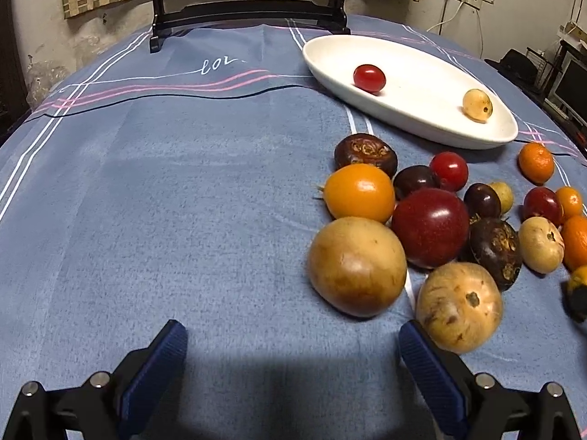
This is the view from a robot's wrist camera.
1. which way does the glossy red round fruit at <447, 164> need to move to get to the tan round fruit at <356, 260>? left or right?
left
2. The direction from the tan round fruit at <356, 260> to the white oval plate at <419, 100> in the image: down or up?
up
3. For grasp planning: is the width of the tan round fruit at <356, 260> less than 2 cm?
no
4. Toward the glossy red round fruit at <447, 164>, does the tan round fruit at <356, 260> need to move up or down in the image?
up
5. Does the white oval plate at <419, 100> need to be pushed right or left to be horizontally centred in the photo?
left
